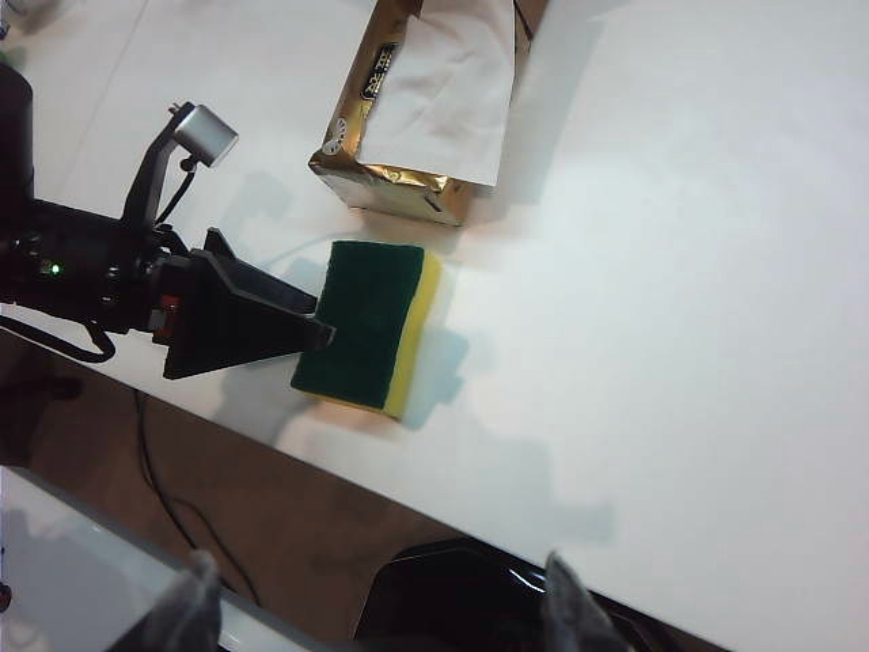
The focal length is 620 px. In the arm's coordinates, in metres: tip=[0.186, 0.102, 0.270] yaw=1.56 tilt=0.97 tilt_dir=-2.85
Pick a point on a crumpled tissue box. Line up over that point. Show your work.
Crumpled tissue box: at (420, 116)
Spot straight below the gripper: (633, 563)
Error right in the image ~ -0.092 m
Error up in the image ~ 0.248 m
Image right, in the arm's axes = (cos(yaw), sin(yaw)) = (cos(1.56), sin(1.56)) = (0.011, 1.000)
Image up, in the arm's axes = (-sin(yaw), cos(yaw)) = (-1.000, 0.011)
Move = error right * image right + error up * image up = -0.092 * (0.011, 1.000) + 0.248 * (-1.000, 0.011) = (-0.249, -0.089) m
Goal = tip + move = (0.186, 0.102) + (-0.249, -0.089) = (-0.063, 0.013) m
Length of the move = sqrt((-0.249)**2 + (-0.089)**2) = 0.264 m
Lined up to begin with (within 0.02 m)? 0.264 >= 0.02, so no
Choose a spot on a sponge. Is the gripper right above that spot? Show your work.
Sponge: at (365, 326)
Spot straight below the gripper: (633, 563)
Error right in the image ~ -0.143 m
Error up in the image ~ 0.132 m
Image right, in the arm's axes = (cos(yaw), sin(yaw)) = (cos(1.56), sin(1.56)) = (0.011, 1.000)
Image up, in the arm's axes = (-sin(yaw), cos(yaw)) = (-1.000, 0.011)
Move = error right * image right + error up * image up = -0.143 * (0.011, 1.000) + 0.132 * (-1.000, 0.011) = (-0.134, -0.142) m
Goal = tip + move = (0.186, 0.102) + (-0.134, -0.142) = (0.052, -0.040) m
Length of the move = sqrt((-0.134)**2 + (-0.142)**2) = 0.195 m
Lined up (within 0.02 m)? 0.195 >= 0.02, so no
